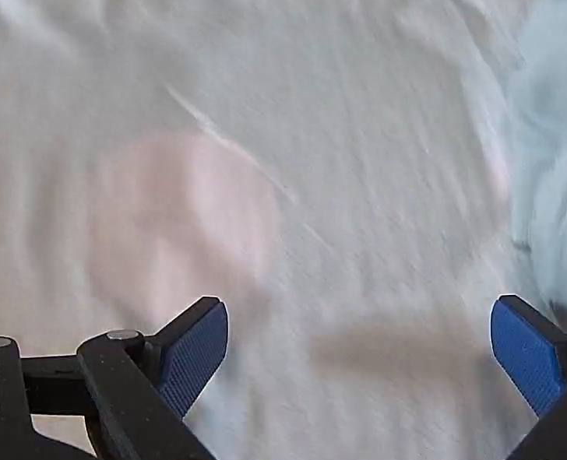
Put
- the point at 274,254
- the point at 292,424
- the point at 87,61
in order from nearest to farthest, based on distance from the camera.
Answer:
the point at 292,424 → the point at 274,254 → the point at 87,61

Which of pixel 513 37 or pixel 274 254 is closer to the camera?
pixel 274 254

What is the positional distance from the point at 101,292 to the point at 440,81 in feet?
0.518

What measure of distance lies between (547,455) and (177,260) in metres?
0.149

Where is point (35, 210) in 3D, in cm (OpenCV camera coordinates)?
(-9.3, -0.5, 20.3)

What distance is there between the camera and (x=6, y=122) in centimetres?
22.0

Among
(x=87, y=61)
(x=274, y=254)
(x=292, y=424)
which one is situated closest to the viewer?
(x=292, y=424)

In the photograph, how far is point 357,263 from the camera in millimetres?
196

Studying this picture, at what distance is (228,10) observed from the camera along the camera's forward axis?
24.8cm

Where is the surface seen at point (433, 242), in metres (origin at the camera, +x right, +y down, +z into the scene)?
(0.052, 0.005, 0.199)

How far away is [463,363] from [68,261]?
138 mm

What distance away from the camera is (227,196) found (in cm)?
20.7

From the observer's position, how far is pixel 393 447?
0.168 metres

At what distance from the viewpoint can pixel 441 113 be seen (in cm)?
22.4

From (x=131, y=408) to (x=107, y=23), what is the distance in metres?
0.209

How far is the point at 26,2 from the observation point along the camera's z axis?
251 mm

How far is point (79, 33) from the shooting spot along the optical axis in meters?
0.242

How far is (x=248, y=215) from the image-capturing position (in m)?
0.204

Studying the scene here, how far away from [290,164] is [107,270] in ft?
0.251

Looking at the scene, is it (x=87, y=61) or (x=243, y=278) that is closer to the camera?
(x=243, y=278)

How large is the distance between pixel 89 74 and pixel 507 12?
0.197 meters

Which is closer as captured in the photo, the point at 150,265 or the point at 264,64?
the point at 150,265

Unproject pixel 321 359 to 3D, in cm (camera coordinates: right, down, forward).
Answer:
(1.1, 4.1, 18.2)
